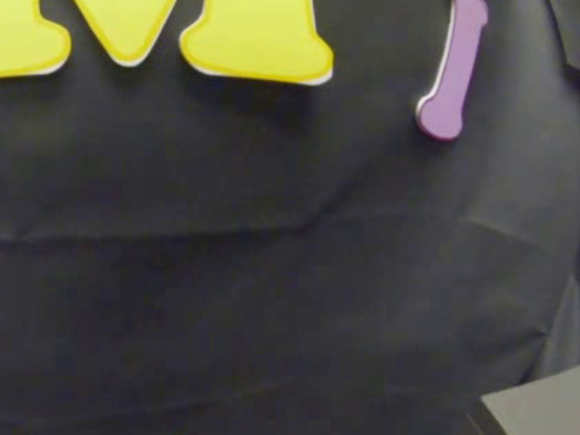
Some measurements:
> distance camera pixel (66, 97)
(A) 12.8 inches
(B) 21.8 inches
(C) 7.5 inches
A
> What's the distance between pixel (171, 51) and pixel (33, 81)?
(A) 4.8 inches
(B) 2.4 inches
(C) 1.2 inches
A
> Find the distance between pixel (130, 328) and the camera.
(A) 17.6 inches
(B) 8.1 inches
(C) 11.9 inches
A
